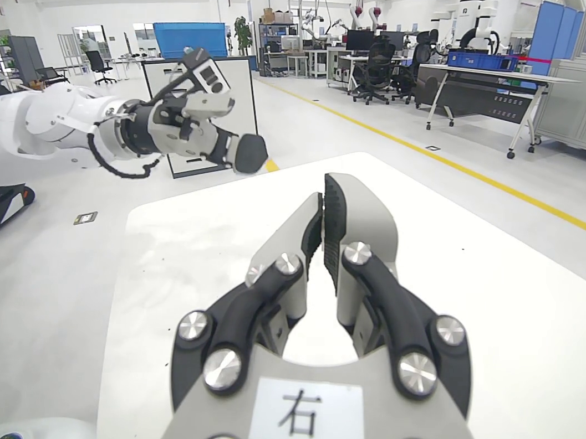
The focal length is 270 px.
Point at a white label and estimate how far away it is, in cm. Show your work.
Location: (293, 414)
Edge pixels: (253, 410), (363, 420)
Apparent size = √((363 − 253)² + (420 − 410)²) = 110 px
True size ≈ 2.1 cm
Distance from the camera = focal length × true size ÷ apparent size = 270 × 2.1 ÷ 110 = 5.2 cm
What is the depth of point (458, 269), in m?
0.377
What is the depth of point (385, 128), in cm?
337.0
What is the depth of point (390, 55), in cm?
435.8
